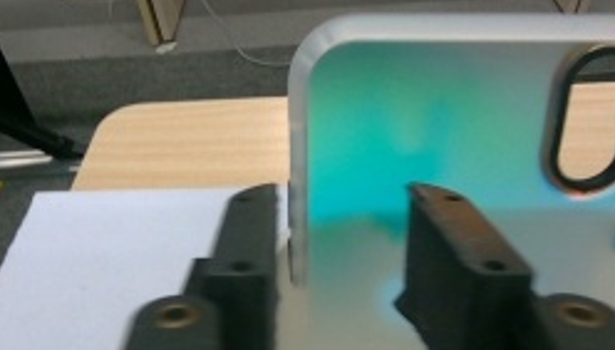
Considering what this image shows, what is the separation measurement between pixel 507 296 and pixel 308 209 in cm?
4.1

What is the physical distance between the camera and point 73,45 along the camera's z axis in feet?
5.400

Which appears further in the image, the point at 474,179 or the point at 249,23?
the point at 249,23

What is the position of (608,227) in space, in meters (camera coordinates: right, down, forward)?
(0.064, 0.011, 0.115)

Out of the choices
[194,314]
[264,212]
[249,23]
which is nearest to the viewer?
[194,314]

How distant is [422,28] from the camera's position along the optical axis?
9.9 cm

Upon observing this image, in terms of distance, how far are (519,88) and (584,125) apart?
24.9 cm

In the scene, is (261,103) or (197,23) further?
(197,23)

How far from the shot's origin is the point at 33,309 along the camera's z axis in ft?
0.726

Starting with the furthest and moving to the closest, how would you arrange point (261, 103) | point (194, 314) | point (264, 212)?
point (261, 103) > point (264, 212) > point (194, 314)

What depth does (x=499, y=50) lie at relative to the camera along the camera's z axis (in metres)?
0.101

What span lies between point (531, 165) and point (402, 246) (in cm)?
3.2

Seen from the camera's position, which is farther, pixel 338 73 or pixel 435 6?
pixel 435 6

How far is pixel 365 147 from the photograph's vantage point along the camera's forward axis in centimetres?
10.7

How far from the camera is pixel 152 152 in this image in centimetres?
32.0

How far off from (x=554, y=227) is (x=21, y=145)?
1.365 m

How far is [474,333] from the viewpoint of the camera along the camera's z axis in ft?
0.230

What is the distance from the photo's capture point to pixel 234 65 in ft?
5.055

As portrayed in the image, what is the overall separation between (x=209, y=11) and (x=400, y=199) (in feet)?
5.832

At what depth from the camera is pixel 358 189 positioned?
103 millimetres

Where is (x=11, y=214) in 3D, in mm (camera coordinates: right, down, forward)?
(-638, 86, 1142)

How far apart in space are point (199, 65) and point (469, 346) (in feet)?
5.076

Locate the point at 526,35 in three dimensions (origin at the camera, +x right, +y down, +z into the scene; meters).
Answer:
(0.040, -0.025, 0.099)
